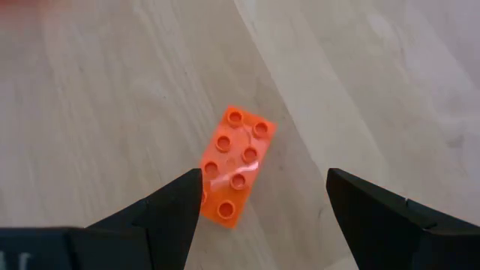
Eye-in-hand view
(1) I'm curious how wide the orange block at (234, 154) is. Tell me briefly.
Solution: Approximately 3.1 cm.
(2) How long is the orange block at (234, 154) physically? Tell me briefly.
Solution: Approximately 6.2 cm.
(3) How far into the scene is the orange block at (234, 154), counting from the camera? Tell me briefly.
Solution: I'd say 13.5 cm.
